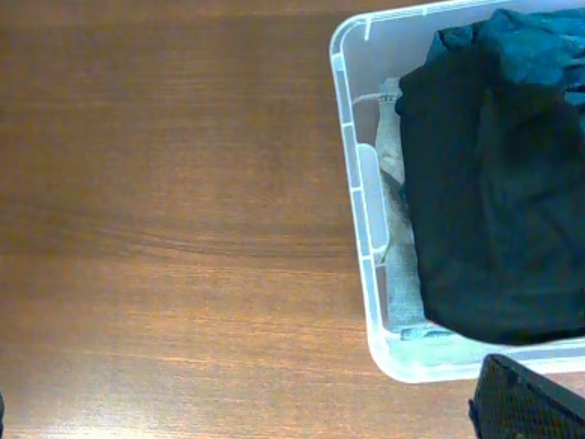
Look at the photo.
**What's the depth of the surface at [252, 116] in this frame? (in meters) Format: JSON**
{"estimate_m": 0.527}

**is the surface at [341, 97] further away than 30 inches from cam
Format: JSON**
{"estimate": false}

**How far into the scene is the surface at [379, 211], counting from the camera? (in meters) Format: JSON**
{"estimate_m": 0.406}

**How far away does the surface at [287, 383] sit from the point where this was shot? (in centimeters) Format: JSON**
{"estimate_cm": 48.5}

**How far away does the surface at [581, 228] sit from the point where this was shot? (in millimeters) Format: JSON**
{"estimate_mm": 364}

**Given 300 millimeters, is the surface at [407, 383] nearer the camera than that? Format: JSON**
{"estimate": false}

